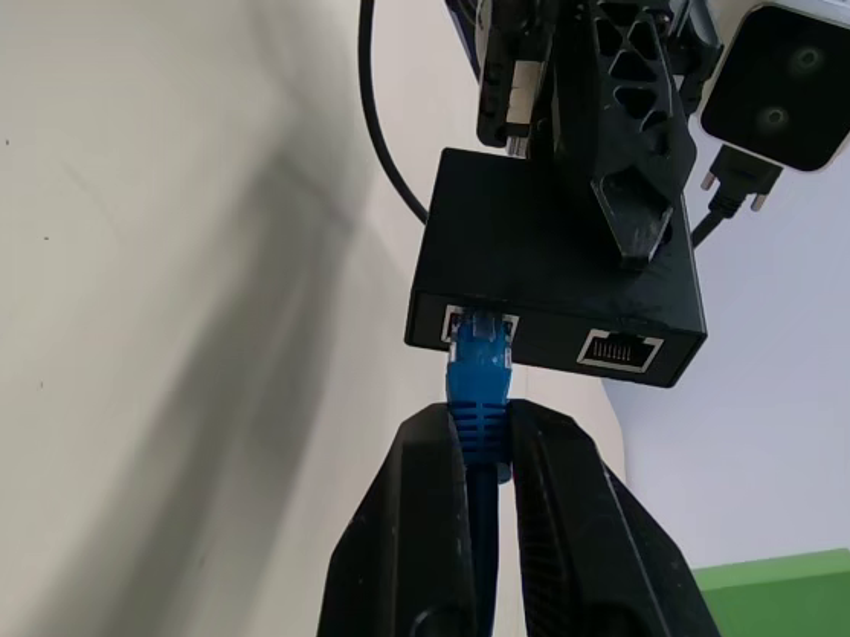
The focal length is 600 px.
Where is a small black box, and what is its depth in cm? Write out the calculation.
Position in the image: (507, 251)
Edge pixels: (422, 245), (698, 291)
Apparent size = sqrt((698 - 422)^2 + (291 - 245)^2) = 280 px
Real size ≈ 5.3 cm
Depth = focal length * real size / apparent size = 600 * 5.3 / 280 = 11.4 cm
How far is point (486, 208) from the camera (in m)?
0.117
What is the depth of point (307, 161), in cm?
24.5
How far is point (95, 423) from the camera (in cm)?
12.9
